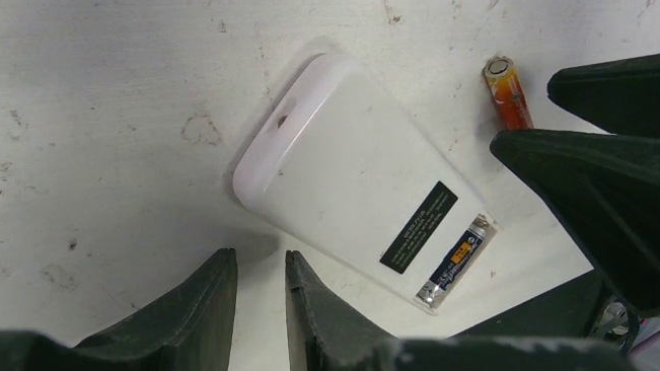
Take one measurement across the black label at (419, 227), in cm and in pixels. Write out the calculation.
True size ≈ 3.7 cm
Opposite edges: (390, 268), (448, 189)
Size in pixels = sqrt((448 - 390)^2 + (268 - 189)^2) = 98 px
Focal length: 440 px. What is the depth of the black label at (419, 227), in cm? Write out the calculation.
Distance = focal length * true size / size in pixels = 440 * 3.7 / 98 = 16.6 cm
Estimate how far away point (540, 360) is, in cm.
3.2
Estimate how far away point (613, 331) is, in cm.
36.9
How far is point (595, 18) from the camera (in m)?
0.191
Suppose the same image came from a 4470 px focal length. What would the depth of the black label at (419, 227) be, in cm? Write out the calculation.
Distance = focal length * true size / size in pixels = 4470 * 3.7 / 98 = 168.8 cm
